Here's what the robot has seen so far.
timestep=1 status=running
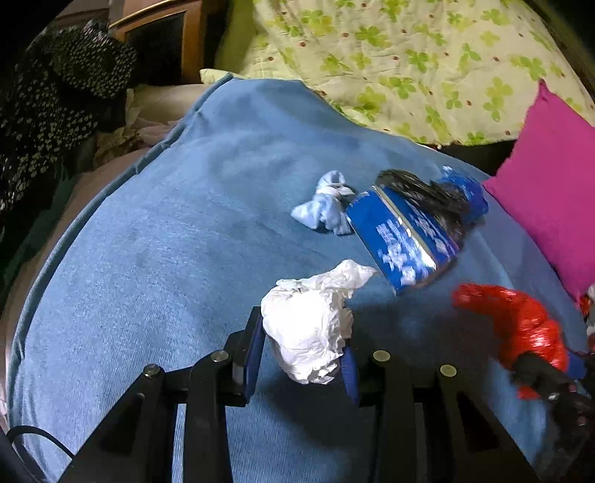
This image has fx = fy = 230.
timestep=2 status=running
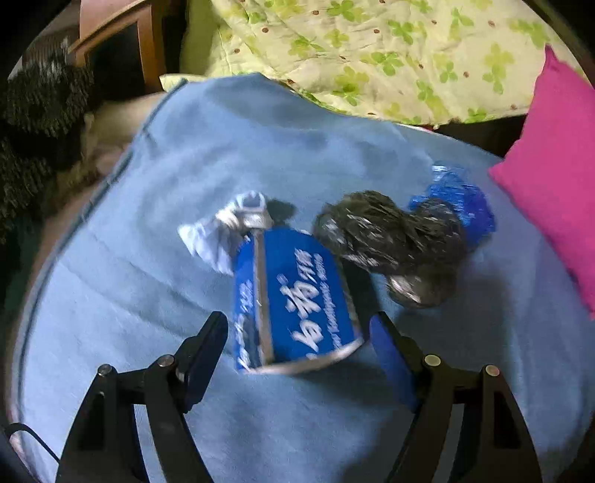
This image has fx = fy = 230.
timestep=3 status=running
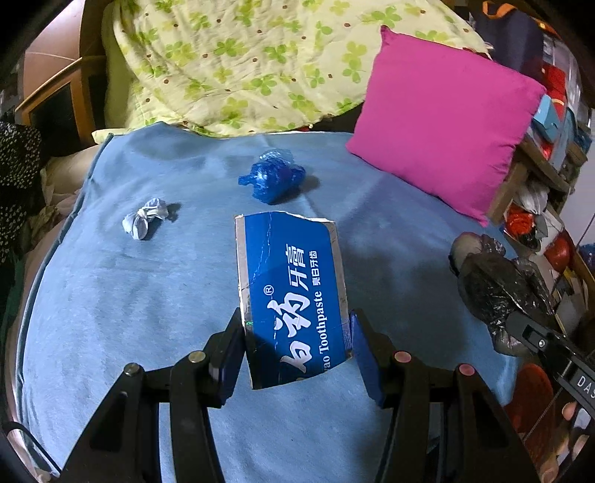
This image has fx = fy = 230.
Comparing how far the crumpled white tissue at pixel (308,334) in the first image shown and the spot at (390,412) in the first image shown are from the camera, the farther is the crumpled white tissue at pixel (308,334) in the first image shown.
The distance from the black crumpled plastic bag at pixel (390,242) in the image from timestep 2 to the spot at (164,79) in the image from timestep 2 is 72.4 cm.
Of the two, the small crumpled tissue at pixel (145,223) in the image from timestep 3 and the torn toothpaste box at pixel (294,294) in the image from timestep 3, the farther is the small crumpled tissue.
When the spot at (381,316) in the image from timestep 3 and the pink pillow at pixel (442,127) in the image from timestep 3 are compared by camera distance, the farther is the pink pillow at pixel (442,127) in the image from timestep 3.
